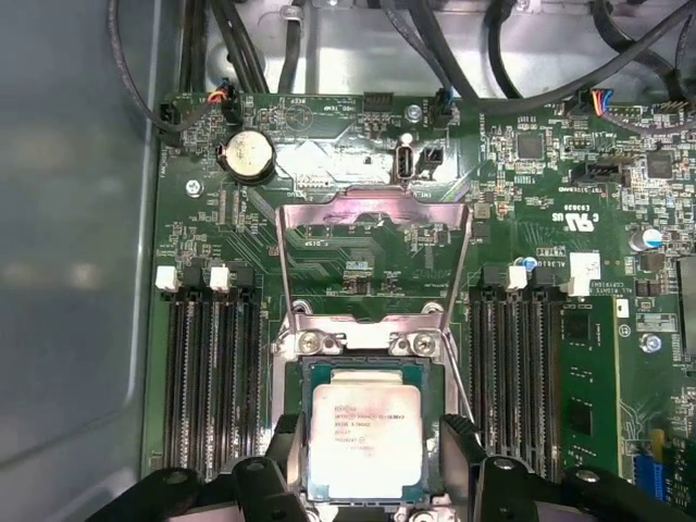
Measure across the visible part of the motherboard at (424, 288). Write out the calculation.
True size ≈ 16.9 cm
Edges: (418, 502), (431, 97)
Size in the image = √((431 - 418)² + (502 - 97)²) = 405 px
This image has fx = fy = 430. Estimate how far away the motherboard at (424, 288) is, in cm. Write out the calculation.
Distance = focal length × true size / size in the image = 430 × 16.9 / 405 = 17.9 cm
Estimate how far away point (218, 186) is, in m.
0.186
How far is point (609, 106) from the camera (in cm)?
19.3
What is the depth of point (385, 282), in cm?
18.2
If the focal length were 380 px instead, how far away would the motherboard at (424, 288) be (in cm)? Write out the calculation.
Distance = focal length × true size / size in the image = 380 × 16.9 / 405 = 15.9 cm
